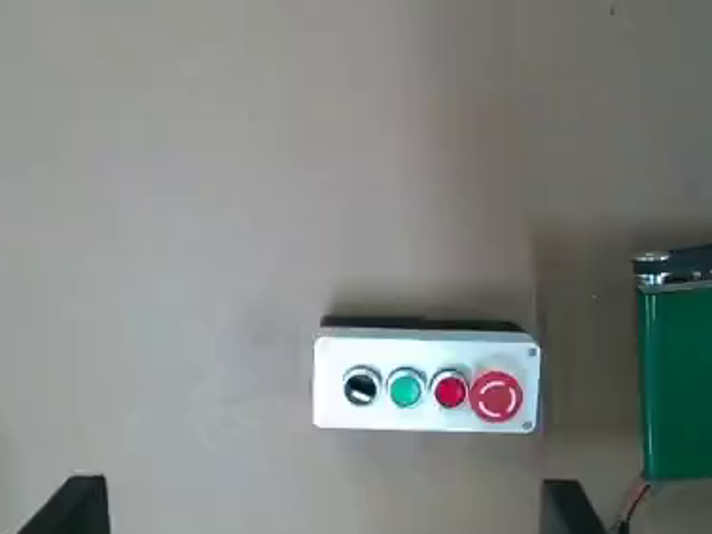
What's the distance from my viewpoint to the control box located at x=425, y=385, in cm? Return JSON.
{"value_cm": 54.8}
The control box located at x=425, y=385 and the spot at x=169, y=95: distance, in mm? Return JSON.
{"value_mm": 303}
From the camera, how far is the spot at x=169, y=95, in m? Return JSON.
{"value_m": 0.586}
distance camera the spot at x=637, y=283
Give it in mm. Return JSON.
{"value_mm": 560}
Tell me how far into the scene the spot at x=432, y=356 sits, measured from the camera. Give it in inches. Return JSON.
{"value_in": 21.7}
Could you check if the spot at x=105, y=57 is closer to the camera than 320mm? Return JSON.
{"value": false}
